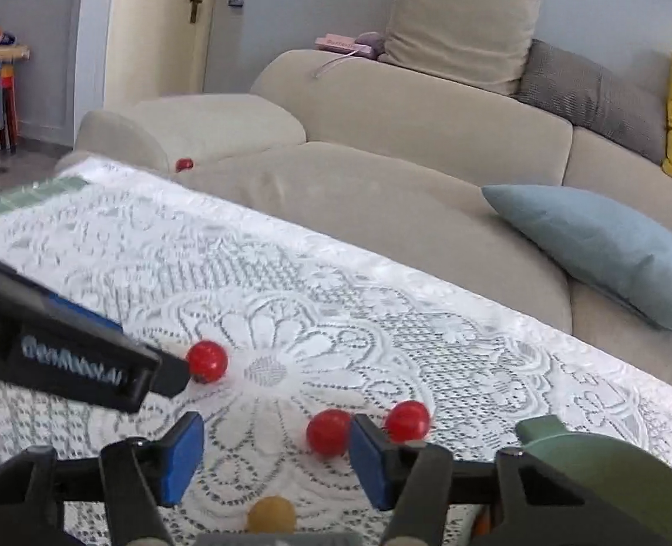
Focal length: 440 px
<question>How far away does the spot at (492,382) sit from the point where this was shot?</question>
<answer>about 369mm</answer>
<question>How far away does the spot at (241,149) sit from the point where this was shot?</question>
<answer>about 990mm</answer>
<question>How far away does the spot at (203,10) sit from the point where this was shot?</question>
<answer>about 2544mm</answer>
<question>How far away does the spot at (241,101) sit from the point where this was shot?</question>
<answer>about 1151mm</answer>
